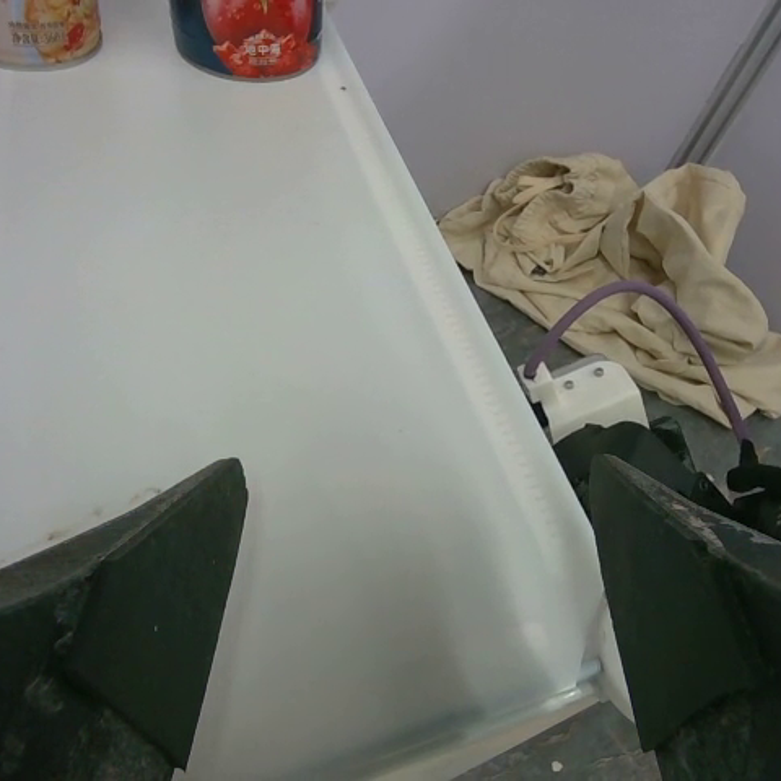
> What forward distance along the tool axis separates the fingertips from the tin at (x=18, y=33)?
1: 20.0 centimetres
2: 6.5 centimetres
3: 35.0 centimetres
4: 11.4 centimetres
1
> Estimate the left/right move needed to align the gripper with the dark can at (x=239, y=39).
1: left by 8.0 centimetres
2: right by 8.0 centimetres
1
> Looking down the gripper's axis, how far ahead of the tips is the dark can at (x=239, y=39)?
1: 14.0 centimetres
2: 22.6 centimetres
2
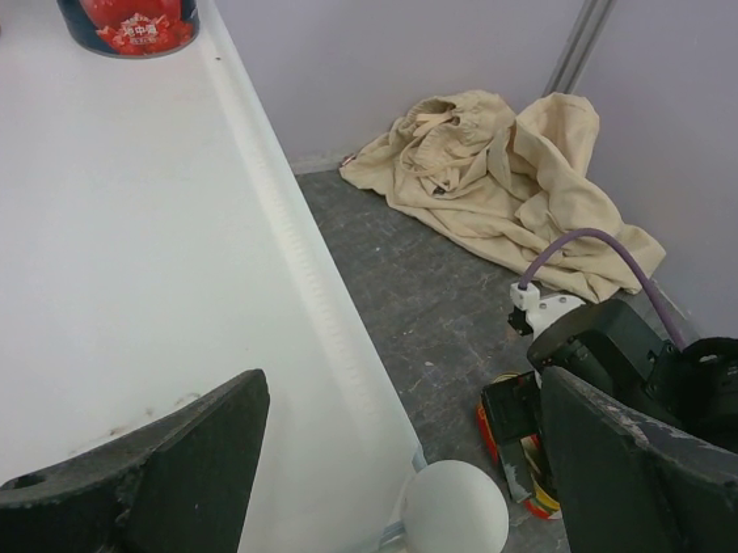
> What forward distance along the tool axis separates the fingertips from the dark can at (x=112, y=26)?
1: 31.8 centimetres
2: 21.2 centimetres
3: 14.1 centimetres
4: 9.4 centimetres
2
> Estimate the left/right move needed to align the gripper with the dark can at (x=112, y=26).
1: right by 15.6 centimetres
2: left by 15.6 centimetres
2
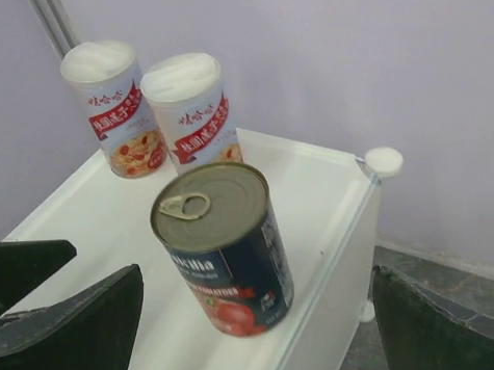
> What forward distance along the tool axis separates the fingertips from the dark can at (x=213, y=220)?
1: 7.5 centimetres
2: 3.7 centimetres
1
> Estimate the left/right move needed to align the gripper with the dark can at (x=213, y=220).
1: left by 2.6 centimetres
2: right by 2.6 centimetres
1
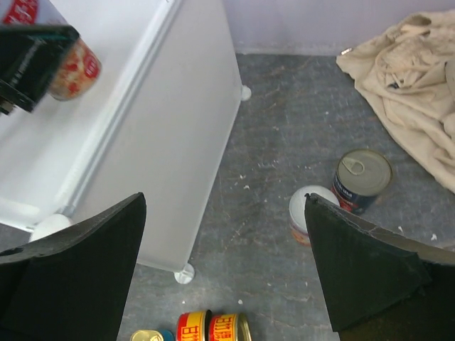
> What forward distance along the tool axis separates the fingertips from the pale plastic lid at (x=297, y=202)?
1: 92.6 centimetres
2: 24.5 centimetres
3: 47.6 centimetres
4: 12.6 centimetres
4
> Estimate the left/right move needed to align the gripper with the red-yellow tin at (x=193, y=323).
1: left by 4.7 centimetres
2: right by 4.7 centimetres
1
